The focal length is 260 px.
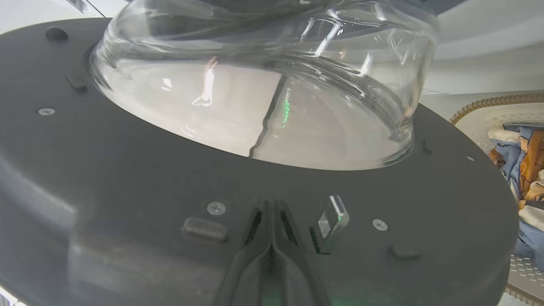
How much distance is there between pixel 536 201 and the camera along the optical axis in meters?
0.33

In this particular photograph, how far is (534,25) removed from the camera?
22.0cm

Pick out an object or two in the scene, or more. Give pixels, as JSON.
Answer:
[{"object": "latch", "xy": [337, 216]}]

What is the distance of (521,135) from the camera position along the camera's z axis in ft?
1.22

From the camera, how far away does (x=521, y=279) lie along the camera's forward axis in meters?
0.31

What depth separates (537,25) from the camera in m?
0.22

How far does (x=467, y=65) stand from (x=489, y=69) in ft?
0.08

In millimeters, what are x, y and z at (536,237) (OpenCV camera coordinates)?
(319, 103, 320)

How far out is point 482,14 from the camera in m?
0.23

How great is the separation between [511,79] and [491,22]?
5.85 inches

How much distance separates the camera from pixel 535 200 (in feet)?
1.08

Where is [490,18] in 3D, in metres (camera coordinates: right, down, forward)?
(0.189, -0.117, 0.236)

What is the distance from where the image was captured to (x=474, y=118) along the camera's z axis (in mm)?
400
